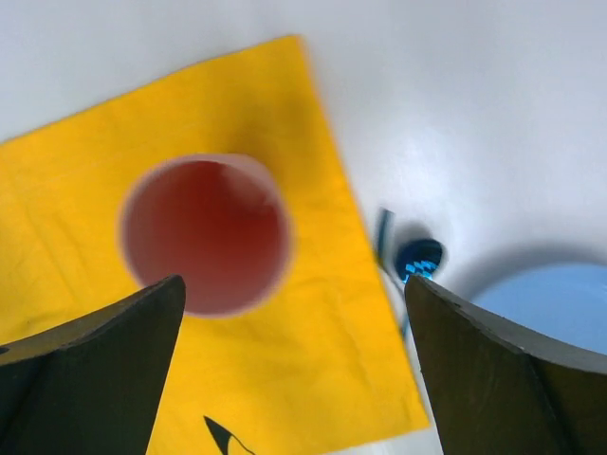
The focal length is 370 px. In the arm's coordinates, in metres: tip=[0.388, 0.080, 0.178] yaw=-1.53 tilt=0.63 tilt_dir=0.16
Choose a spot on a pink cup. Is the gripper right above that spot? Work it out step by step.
Pink cup: pixel (215, 199)
Spot straight below the gripper: (313, 206)
Gap right in the picture ~ -0.077 m
Gap up in the picture ~ 0.006 m
Picture right, in the arm's axes = (cos(yaw), sin(yaw)) = (cos(-1.53), sin(-1.53)) = (0.041, -0.999)
Picture up, in the arm's axes = (-sin(yaw), cos(yaw)) = (0.999, 0.041)
Move = gap right * picture right + gap up * picture up = -0.077 * (0.041, -0.999) + 0.006 * (0.999, 0.041) = (0.003, 0.077) m
Goal = tip + move = (0.388, 0.080) + (0.003, 0.077) = (0.391, 0.157) m
Distance to move = sqrt(0.003**2 + 0.077**2) = 0.077 m
Lined up (within 0.02 m)? 0.077 >= 0.02, so no
